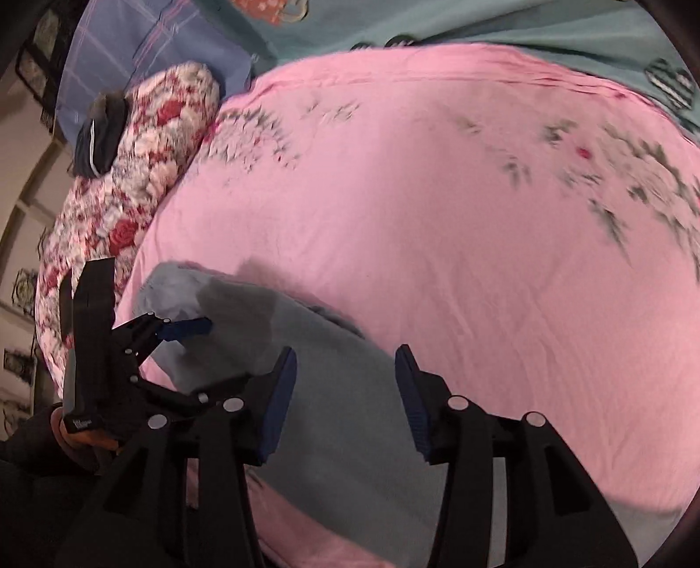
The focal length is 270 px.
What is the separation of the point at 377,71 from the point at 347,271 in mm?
343

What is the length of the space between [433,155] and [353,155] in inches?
3.63

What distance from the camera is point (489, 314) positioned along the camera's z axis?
0.600 ft

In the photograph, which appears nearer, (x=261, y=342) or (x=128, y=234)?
(x=261, y=342)

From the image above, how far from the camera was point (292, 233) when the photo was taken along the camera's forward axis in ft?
0.913

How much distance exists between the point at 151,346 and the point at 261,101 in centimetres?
48.7

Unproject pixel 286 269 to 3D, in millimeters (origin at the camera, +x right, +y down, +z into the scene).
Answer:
(-63, -15, 263)

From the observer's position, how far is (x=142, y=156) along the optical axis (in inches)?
14.68

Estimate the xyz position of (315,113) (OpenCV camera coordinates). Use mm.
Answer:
(-51, -258, 348)

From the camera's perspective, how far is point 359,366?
0.200m

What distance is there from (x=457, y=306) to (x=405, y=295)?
0.043 metres

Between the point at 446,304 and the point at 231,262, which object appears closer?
the point at 446,304

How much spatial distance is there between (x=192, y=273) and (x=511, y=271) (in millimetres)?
327

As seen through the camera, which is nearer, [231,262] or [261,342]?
[261,342]

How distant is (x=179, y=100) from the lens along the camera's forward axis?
38.5 centimetres

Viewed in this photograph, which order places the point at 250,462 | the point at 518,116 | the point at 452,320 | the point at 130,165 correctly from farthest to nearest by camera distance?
the point at 130,165, the point at 518,116, the point at 452,320, the point at 250,462

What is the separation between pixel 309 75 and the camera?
385 millimetres

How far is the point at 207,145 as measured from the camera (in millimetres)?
449

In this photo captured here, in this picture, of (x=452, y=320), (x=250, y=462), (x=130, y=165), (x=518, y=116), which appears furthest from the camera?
(x=130, y=165)

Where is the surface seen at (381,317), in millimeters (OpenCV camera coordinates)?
(25, 27, 213)

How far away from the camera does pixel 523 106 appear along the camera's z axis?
226mm

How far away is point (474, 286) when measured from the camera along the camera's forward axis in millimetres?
195

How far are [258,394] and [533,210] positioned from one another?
0.808 ft
